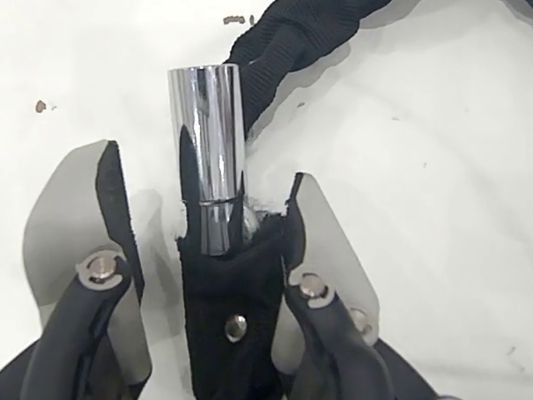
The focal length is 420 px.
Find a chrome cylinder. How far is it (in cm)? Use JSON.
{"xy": [204, 127], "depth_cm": 10.8}
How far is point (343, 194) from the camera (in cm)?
13.4
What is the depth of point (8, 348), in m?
0.140
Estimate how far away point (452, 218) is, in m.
0.126
